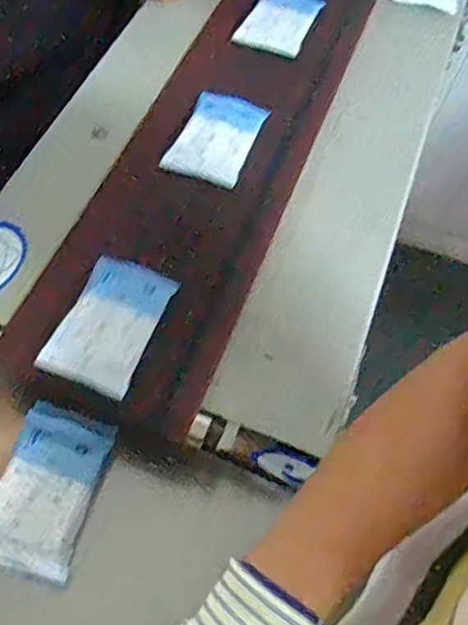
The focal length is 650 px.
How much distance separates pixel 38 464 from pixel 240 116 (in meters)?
0.462

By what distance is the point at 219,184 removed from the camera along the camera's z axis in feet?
2.395

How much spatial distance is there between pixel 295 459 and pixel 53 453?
0.225 metres

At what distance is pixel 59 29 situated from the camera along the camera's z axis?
0.916 metres

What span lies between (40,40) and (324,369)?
64.7 centimetres

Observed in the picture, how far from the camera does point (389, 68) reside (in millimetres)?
1127

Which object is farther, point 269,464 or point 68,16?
point 68,16

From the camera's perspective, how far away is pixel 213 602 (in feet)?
1.277

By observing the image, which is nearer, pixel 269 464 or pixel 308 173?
pixel 269 464

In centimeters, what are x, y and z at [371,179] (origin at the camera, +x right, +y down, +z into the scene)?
(14.3, -14.1, 70.4)

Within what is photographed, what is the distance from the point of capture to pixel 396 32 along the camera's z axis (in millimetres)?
1028

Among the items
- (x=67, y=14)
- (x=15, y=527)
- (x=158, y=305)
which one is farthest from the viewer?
(x=67, y=14)

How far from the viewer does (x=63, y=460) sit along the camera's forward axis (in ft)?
1.968

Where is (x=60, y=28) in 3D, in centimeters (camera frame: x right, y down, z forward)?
(-25.3, -41.3, 91.6)

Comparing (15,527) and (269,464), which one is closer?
(15,527)

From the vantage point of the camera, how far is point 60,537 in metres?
0.569

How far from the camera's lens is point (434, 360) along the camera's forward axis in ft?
1.286

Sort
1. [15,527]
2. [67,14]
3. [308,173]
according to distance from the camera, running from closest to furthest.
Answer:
[15,527], [308,173], [67,14]

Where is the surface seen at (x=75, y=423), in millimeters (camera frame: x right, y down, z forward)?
(-153, 106, 621)

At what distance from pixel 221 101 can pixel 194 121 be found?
44mm

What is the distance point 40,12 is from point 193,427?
0.659 meters

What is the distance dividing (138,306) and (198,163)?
0.200 meters

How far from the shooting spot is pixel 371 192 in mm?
706
